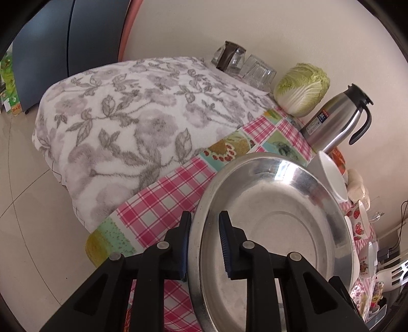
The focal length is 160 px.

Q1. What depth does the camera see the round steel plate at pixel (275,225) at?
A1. Around 15.4 centimeters.

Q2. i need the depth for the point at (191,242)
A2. 8.7 centimeters, roughly.

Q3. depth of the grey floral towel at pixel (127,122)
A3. 18.7 centimeters from the camera.

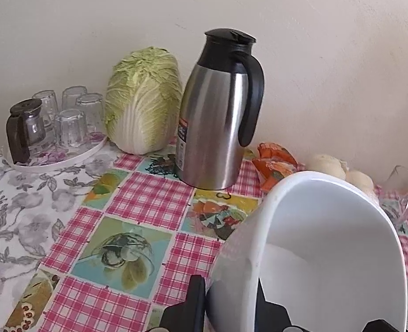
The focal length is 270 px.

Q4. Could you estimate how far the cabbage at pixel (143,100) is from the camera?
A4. I'd say 45.5 centimeters.

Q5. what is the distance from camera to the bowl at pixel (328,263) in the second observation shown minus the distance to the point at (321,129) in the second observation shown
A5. About -45.9 centimeters.

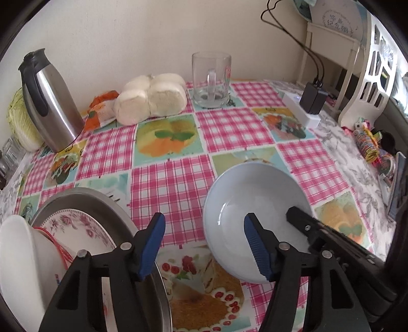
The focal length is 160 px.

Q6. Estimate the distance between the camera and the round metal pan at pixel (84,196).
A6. Its depth is about 13.3 centimeters.

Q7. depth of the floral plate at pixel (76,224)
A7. I'd estimate 12.9 centimeters.

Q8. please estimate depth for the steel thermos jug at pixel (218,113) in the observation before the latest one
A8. 42.0 centimeters from the camera.

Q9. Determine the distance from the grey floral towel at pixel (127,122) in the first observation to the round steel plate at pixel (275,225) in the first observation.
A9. It comes to 22.5 centimeters.

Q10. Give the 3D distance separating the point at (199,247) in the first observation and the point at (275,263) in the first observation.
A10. 4.5 centimeters or so.

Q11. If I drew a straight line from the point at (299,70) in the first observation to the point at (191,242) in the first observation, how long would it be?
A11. It comes to 52.6 centimeters.

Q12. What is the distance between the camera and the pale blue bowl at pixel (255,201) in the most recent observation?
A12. Close to 16.0 centimeters.

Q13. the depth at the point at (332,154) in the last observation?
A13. 24.1 centimeters from the camera.

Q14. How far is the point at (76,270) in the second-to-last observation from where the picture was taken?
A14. Roughly 30.9 centimeters from the viewpoint.

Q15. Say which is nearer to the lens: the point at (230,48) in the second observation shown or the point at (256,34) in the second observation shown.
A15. Should be the point at (230,48) in the second observation shown.

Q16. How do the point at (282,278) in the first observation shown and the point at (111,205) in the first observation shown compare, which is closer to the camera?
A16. Looks like the point at (282,278) in the first observation shown.

